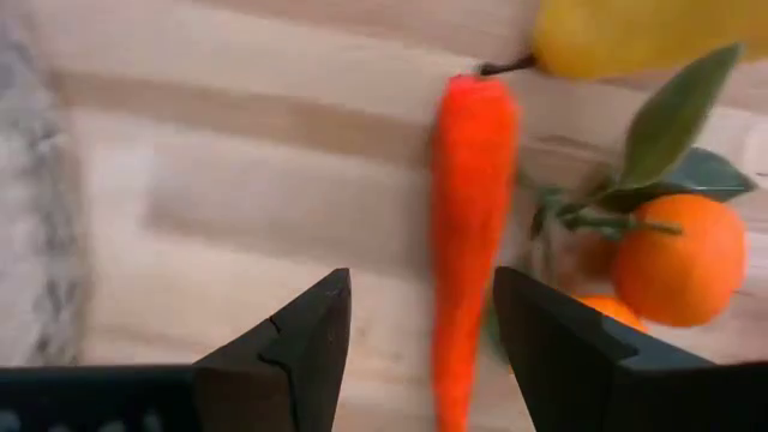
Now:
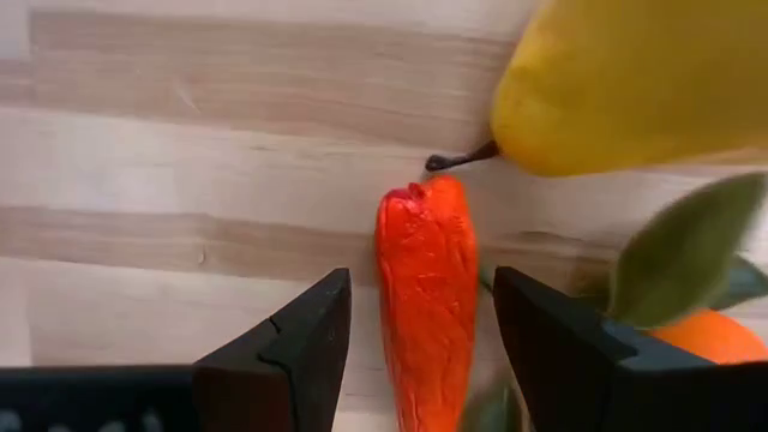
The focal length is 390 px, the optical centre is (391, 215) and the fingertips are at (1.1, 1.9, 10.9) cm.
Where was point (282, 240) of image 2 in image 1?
[359, 125]
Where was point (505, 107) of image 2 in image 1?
[547, 13]
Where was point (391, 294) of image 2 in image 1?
[445, 183]
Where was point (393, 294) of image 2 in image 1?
[446, 183]
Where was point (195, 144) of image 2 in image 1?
[294, 39]
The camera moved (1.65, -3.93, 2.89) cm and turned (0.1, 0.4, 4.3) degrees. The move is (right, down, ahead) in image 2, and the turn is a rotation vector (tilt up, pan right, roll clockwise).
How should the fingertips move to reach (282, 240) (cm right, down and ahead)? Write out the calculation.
Match in image 1: (359, 125)
Lens distortion: small
Without the rotation = (359, 125) rotated by (-0.1, -0.4, -4.3) degrees = (350, 128)
Disparity in y = 128 − 240 = -112 px
Pixels from centre = 128 − 215 = -87 px
Depth = (focal length × move down − pixels from centre × move ahead) ÷ disparity = (390 × (-3.93) − (-87) × 2.89) ÷ (-112) = (-1532.7 − (-251.43)) ÷ (-112) = -1281.27 ÷ (-112) = 11.4 cm
Right of the camera = (x − centre x) × depth ÷ focal length = (282 − 391) × 11.4 ÷ 390 = -3.2 cm
Down from the camera = (y − centre y) × depth ÷ focal length = (240 − 215) × 11.4 ÷ 390 = 0.7 cm
From the fingertips = (right, down, depth) − fingertips = (-3.2, 0.7, 11.4) − (1.1, 1.9, 10.9) = (-4.3, -1.2, 0.5) cm
Would the fingertips close on that exact spot? maybe
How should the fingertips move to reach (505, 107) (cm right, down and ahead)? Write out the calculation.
Match in image 1: (547, 13)
Lens distortion: small
Without the rotation = (547, 13) rotated by (-0.1, -0.4, -4.3) degrees = (528, 3)
Disparity in y = 3 − 107 = -104 px
Pixels from centre = 3 − 215 = -212 px
Depth = (focal length × move down − pixels from centre × move ahead) ÷ disparity = (390 × (-3.93) − (-212) × 2.89) ÷ (-104) = (-1532.7 − (-612.68)) ÷ (-104) = -920.02 ÷ (-104) = 8.8 cm
Right of the camera = (x − centre x) × depth ÷ focal length = (505 − 391) × 8.8 ÷ 390 = 2.6 cm
Down from the camera = (y − centre y) × depth ÷ focal length = (107 − 215) × 8.8 ÷ 390 = -2.4 cm
From the fingertips = (right, down, depth) − fingertips = (2.6, -2.4, 8.8) − (1.1, 1.9, 10.9) = (1.5, -4.3, -2.1) cm
Would the fingertips close on that exact spot? no
